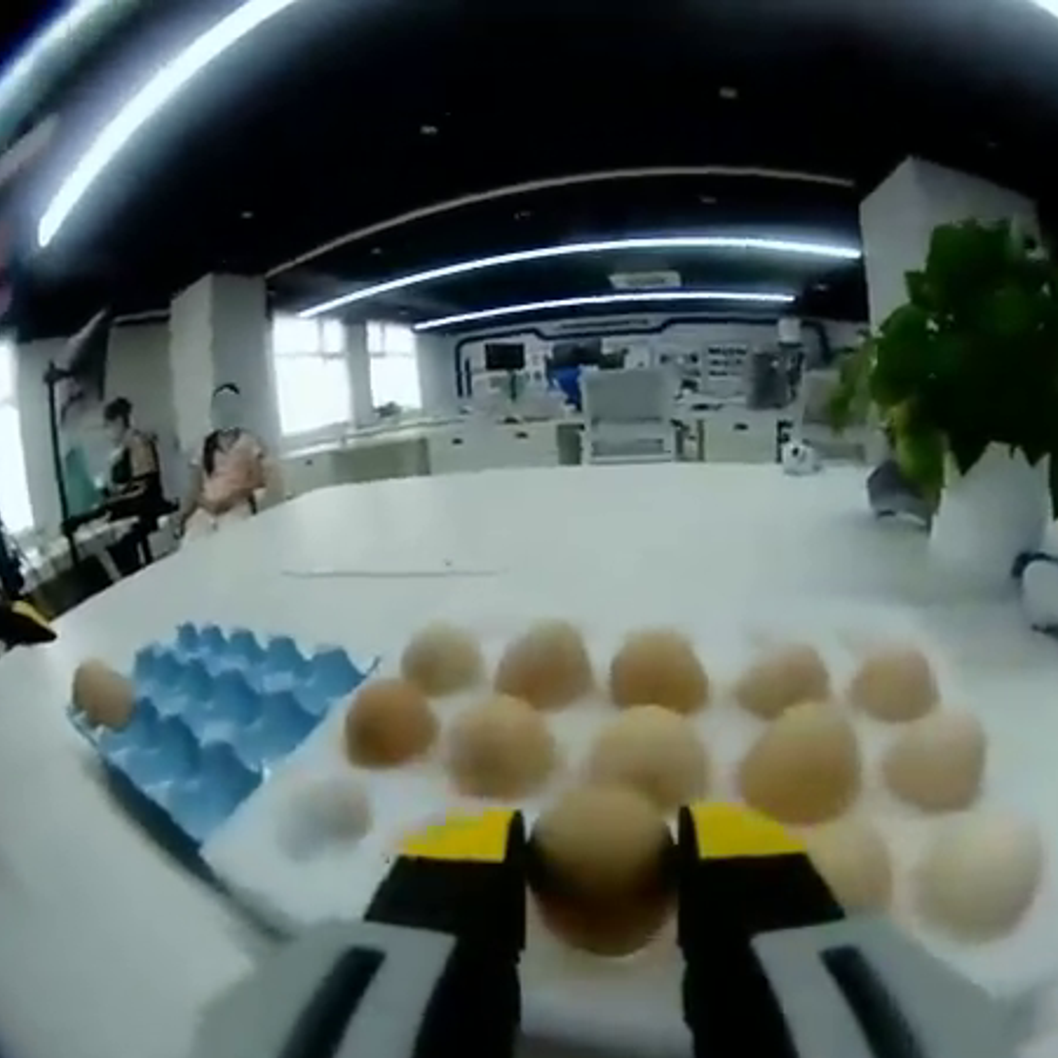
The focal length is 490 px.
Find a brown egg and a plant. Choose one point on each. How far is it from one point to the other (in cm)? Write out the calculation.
Brown egg: at (655, 667), depth: about 18.7 cm
Plant: at (958, 397), depth: about 28.1 cm
Offset in the image plane: about 30.1 cm
Depth offset = 28.1 - 18.7 = 9.4 cm
Straight-line distance = sqrt(offset in the image plane^2 + depth offset^2) = sqrt(30.1^2 + 9.4^2) = 31.5 cm
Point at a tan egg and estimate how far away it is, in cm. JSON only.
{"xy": [801, 768], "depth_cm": 13.3}
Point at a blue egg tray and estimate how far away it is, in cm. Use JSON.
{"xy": [233, 702], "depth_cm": 20.7}
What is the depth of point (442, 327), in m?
5.479
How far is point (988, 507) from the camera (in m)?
0.329
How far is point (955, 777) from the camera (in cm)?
11.7
